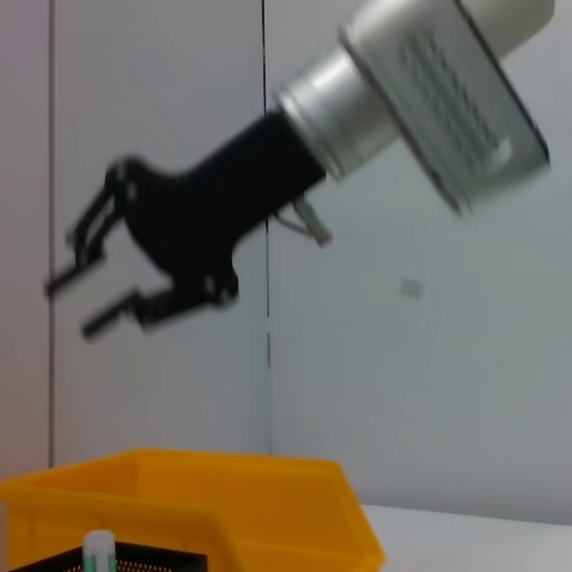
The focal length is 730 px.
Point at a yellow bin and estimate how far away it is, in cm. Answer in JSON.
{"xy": [174, 504], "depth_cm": 40.0}
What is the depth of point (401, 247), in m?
0.89
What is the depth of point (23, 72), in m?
0.57
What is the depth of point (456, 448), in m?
0.85
